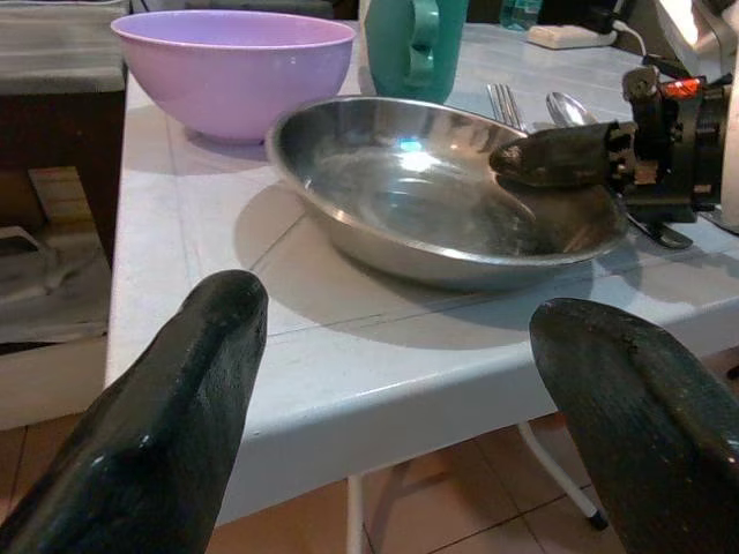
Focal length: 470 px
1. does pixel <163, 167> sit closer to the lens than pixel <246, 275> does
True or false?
False.
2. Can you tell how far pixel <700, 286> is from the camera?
20.7 centimetres.
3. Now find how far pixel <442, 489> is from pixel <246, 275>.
88.5 centimetres.
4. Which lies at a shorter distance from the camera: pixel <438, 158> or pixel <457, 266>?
Pixel <457, 266>.
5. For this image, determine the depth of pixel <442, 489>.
87.3 centimetres.
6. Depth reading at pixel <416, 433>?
16.3 centimetres.
